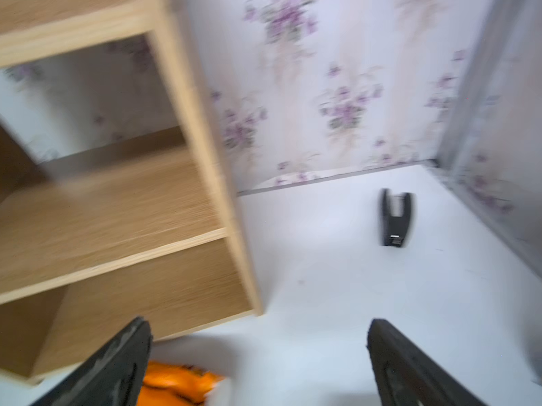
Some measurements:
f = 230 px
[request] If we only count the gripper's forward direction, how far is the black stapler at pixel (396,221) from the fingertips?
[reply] roughly 25.2 cm
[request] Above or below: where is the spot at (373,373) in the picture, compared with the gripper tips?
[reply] below
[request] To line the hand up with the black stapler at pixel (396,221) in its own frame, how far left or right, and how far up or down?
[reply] 22.5 cm to the right, then 10.1 cm down
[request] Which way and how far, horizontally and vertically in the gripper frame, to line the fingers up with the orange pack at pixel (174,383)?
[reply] 7.7 cm to the left, then 15.5 cm down
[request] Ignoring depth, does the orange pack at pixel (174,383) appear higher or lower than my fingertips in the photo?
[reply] lower
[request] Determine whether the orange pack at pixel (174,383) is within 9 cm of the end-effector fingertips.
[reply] no
